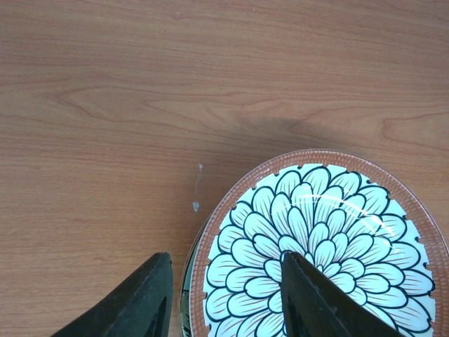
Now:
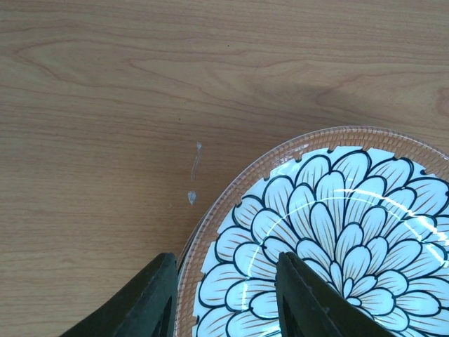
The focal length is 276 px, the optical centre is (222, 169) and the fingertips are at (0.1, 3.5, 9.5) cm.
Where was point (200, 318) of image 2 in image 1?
[208, 294]
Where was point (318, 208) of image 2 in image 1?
[293, 211]
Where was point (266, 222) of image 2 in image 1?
[255, 223]
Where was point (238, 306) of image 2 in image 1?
[236, 288]
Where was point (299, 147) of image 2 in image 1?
[276, 164]
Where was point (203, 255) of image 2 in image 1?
[210, 245]
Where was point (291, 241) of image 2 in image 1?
[274, 237]
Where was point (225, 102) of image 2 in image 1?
[220, 132]
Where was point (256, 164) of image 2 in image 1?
[246, 177]
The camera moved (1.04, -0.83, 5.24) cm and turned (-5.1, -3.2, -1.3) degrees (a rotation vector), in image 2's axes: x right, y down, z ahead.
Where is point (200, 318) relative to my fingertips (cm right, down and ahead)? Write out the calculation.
Match in image 1: (208, 294)
Lens distortion: small
Corrected for the turn = (208, 294) rotated by (5.1, 3.2, 1.3) degrees = (221, 265)
Shift in y = 265 - 318 = -53 px
Pixels from centre = 265 - 169 = 96 px
Depth = (focal length * move down - pixels from centre * move ahead) / shift = (276 * (-0.83) - 96 * 5.24) / (-53) = (-229.08 - 503.04) / (-53) = -732.12 / (-53) = 13.8 cm
Right of the camera = (x - centre x) * depth / focal length = (200 - 222) * 13.8 / 276 = -1.1 cm
Down from the camera = (y - centre y) * depth / focal length = (318 - 169) * 13.8 / 276 = 7.5 cm
Offset = (right, down, depth) - fingertips = (-1.1, 7.5, 13.8) - (0.1, 3.5, 9.5) = (-1.2, 4.0, 4.3) cm
Between the fingers? no
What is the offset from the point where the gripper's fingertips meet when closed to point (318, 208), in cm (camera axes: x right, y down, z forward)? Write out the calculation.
Match in image 1: (293, 211)
Lens distortion: small
Corrected for the turn = (293, 211) rotated by (5.1, 3.2, 1.3) degrees = (308, 188)
Shift in y = 188 - 208 = -20 px
Pixels from centre = 188 - 169 = 19 px
Depth = (focal length * move down - pixels from centre * move ahead) / shift = (276 * (-0.83) - 19 * 5.24) / (-20) = (-229.08 - 99.56) / (-20) = -328.64 / (-20) = 16.4 cm
Right of the camera = (x - centre x) * depth / focal length = (318 - 222) * 16.4 / 276 = 5.7 cm
Down from the camera = (y - centre y) * depth / focal length = (208 - 169) * 16.4 / 276 = 2.3 cm
Offset = (right, down, depth) - fingertips = (5.7, 2.3, 16.4) - (0.1, 3.5, 9.5) = (5.6, -1.2, 6.9) cm
Between the fingers? no
